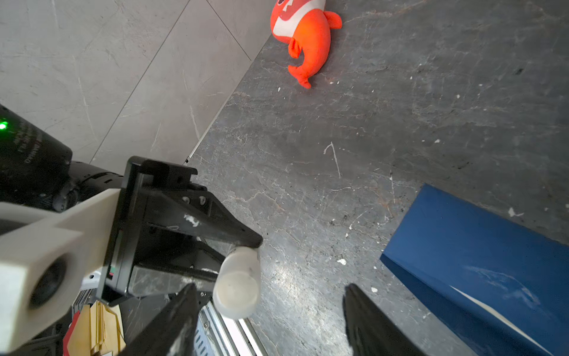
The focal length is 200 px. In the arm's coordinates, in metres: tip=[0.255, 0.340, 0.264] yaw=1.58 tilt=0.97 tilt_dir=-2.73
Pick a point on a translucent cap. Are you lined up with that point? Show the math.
Translucent cap: pixel (237, 282)
Spot straight below the gripper: (354, 273)
Gap right in the picture ≈ -0.021 m
Gap up in the picture ≈ 0.004 m
Picture right, in the arm's axes = (cos(yaw), sin(yaw)) = (cos(1.58), sin(1.58)) = (-0.009, 1.000)
Picture up, in the arm's axes = (-sin(yaw), cos(yaw)) = (-1.000, -0.009)
Move = gap right × picture right + gap up × picture up = -0.021 × (-0.009, 1.000) + 0.004 × (-1.000, -0.009) = (-0.004, -0.021) m
Target = tip + move = (0.255, 0.340) + (-0.004, -0.021) = (0.251, 0.319) m
Distance to move = √((-0.004)² + (-0.021)²) = 0.021 m
Lined up (within 0.02 m)? 0.021 ≥ 0.02, so no
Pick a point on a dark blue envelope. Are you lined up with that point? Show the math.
Dark blue envelope: pixel (477, 252)
Spot straight below the gripper: (354, 273)
Gap right in the picture ≈ 0.144 m
Gap up in the picture ≈ 0.024 m
Picture right, in the arm's axes = (cos(yaw), sin(yaw)) = (cos(1.58), sin(1.58)) = (-0.009, 1.000)
Picture up, in the arm's axes = (-sin(yaw), cos(yaw)) = (-1.000, -0.009)
Move = gap right × picture right + gap up × picture up = 0.144 × (-0.009, 1.000) + 0.024 × (-1.000, -0.009) = (-0.025, 0.144) m
Target = tip + move = (0.255, 0.340) + (-0.025, 0.144) = (0.230, 0.484) m
Distance to move = √((-0.025)² + 0.144²) = 0.146 m
Lined up (within 0.02 m)? 0.146 ≥ 0.02, so no
